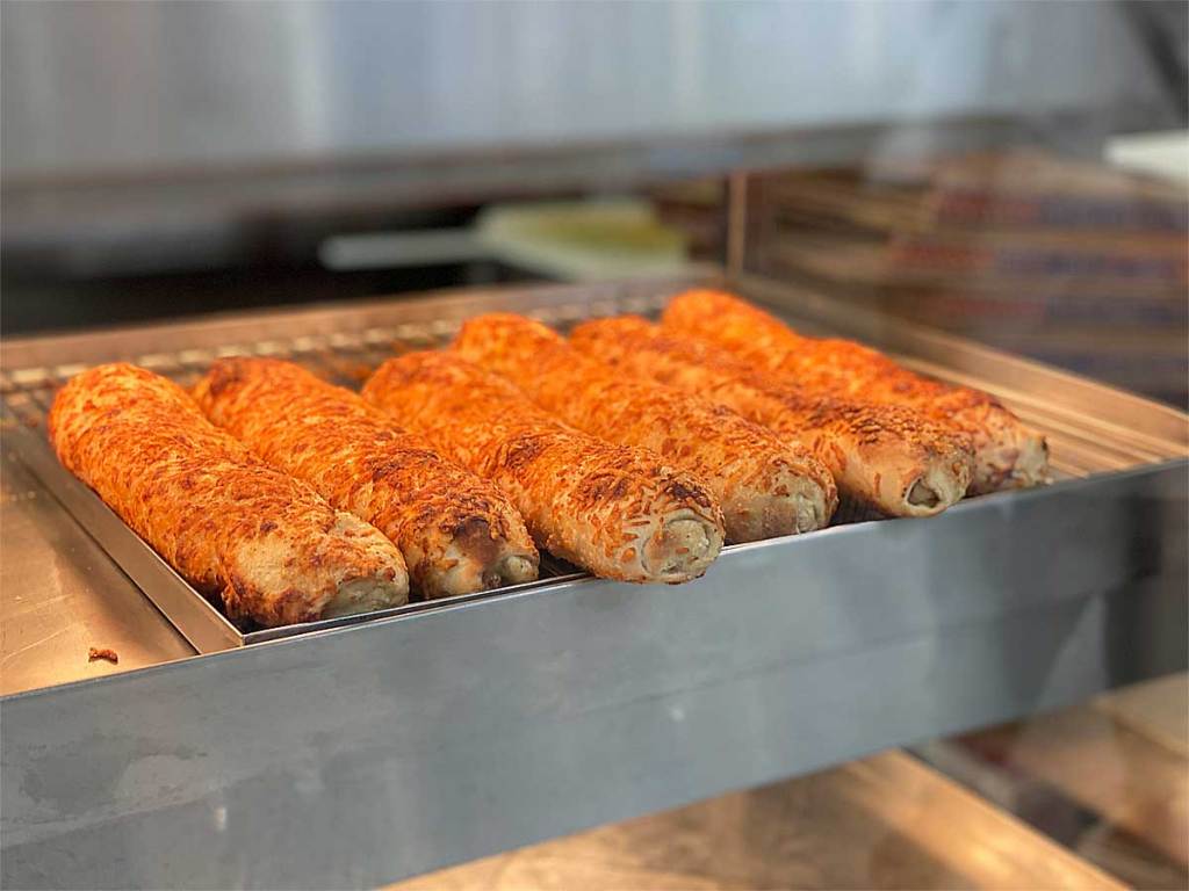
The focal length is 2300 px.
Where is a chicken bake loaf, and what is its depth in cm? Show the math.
Position in the image: (823, 424)
Opposite edges: (584, 324), (966, 487)
Size in pixels = √((966 − 584)² + (487 − 324)²) = 415 px
Actual size ≈ 21.5 cm
Distance = focal length × actual size ÷ size in pixels = 2300 × 21.5 ÷ 415 = 119.2 cm
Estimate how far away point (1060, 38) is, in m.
1.481
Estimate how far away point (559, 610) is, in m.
1.076
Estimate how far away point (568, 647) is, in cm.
108.9
